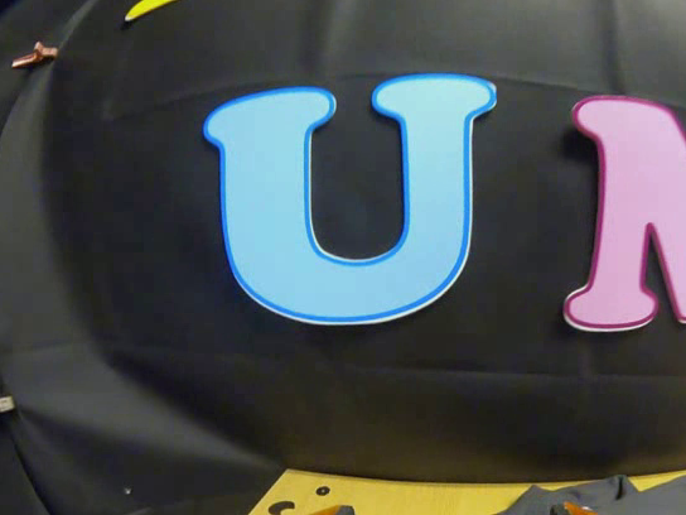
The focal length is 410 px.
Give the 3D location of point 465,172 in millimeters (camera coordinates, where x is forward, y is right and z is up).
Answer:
(399, 121, 104)

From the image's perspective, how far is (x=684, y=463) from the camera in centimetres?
36.7

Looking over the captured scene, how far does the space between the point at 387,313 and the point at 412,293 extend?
4.0 cm

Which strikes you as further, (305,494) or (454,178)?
(305,494)

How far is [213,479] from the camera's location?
0.595m

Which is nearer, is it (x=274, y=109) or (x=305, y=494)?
(x=274, y=109)

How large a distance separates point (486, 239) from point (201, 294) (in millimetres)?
369

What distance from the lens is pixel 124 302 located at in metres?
0.574

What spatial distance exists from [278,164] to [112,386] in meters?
0.481

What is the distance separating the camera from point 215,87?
18.96 inches

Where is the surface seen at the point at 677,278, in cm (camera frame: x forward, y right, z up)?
(33.3, 36.1, -0.8)

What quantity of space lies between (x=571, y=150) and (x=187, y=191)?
457mm

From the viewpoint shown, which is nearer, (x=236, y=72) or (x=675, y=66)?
(x=675, y=66)

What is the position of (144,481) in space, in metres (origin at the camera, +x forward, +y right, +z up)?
(0.553, -0.388, -0.402)

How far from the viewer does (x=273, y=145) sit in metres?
0.456

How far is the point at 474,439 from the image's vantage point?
1.539 ft

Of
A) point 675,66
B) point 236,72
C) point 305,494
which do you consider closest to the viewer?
point 675,66

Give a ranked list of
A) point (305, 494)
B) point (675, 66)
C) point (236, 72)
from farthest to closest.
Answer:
point (305, 494) → point (236, 72) → point (675, 66)

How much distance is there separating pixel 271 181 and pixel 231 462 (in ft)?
1.719

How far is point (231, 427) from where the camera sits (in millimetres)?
589

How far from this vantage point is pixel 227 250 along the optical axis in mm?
493

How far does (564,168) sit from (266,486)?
71.9 centimetres

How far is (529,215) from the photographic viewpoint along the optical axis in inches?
15.22
